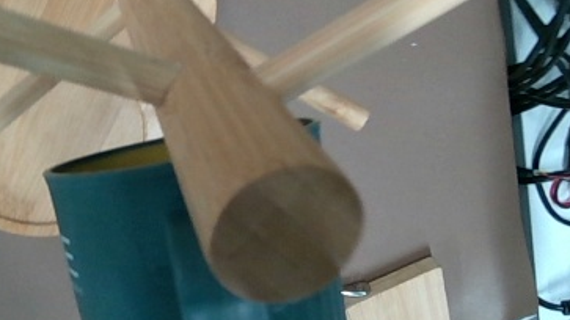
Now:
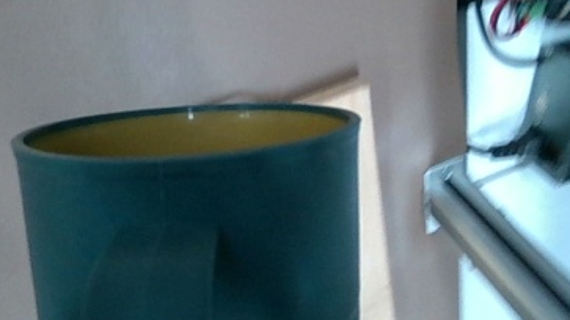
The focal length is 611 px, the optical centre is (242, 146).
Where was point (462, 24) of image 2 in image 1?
[524, 197]
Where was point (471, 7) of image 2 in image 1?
[532, 183]
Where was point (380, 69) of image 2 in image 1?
[451, 248]
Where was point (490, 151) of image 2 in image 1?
[561, 305]
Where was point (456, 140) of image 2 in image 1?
[526, 302]
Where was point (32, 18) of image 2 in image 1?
hidden
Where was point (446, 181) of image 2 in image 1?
out of view
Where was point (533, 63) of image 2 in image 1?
out of view
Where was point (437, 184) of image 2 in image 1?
out of view
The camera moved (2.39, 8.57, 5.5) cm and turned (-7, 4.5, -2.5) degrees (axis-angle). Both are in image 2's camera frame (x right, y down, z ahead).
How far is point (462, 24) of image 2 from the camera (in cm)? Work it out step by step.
Same point in image 1: (524, 197)
Lens distortion: small
Corrected for the turn = (524, 197) rotated by (7, -4.5, 2.5) degrees = (466, 133)
Shift in y = 133 − 24 = 109 px
Pixels from centre = 133 − 146 = -13 px
Depth = (focal length × move down − pixels from centre × move ahead) / shift = (611 × 8.57 − (-13) × 5.5) / 109 = (5236.27 − (-71.5)) / 109 = 5307.77 / 109 = 48.7 cm
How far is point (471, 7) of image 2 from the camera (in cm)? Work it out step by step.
Same point in image 1: (532, 183)
Lens distortion: small
Corrected for the turn = (532, 183) rotated by (7, -4.5, 2.5) degrees = (475, 119)
Shift in y = 119 − 7 = 112 px
Pixels from centre = 119 − 146 = -27 px
Depth = (focal length × move down − pixels from centre × move ahead) / shift = (611 × 8.57 − (-27) × 5.5) / 112 = (5236.27 − (-148.5)) / 112 = 5384.77 / 112 = 48.1 cm
